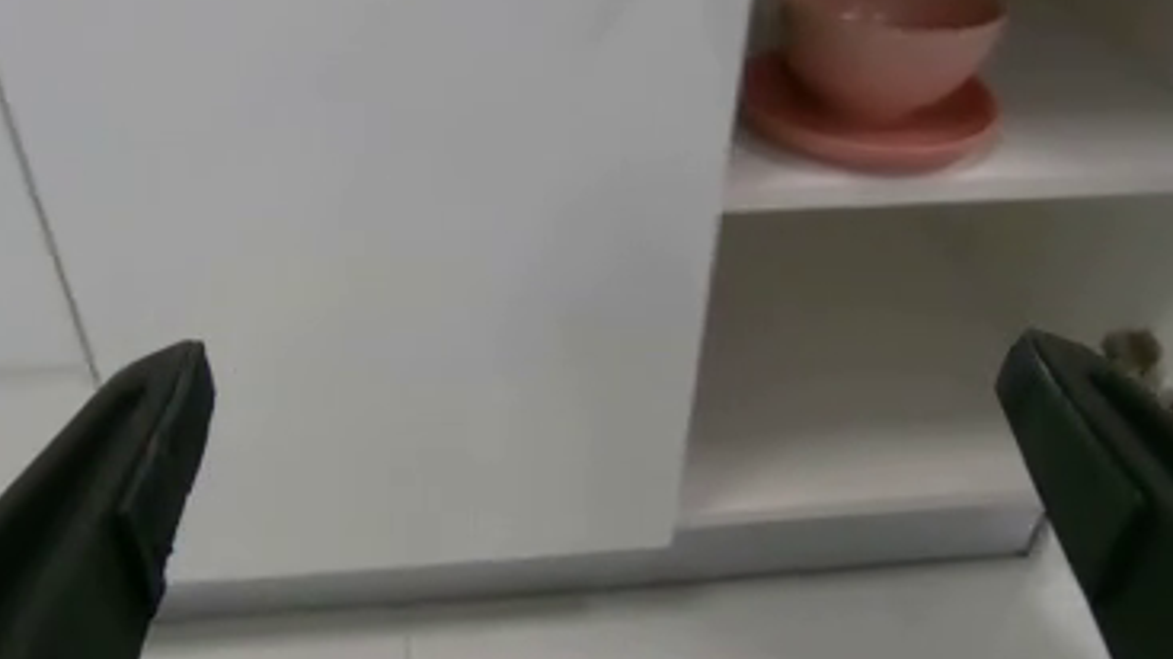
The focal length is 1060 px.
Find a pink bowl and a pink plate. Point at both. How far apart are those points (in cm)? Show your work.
Pink bowl: pixel (896, 65), depth ≈ 64.5 cm
Pink plate: pixel (944, 132), depth ≈ 66.5 cm
Difference across the image ≈ 5.1 cm
Depth difference = 66.5 − 64.5 = 2.0 cm
Distance = √(difference across the image² + depth difference²) = √(5.1² + 2.0²) = 5.5 cm
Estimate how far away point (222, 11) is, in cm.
51.3
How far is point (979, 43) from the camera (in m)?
0.645
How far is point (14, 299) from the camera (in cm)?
60.1
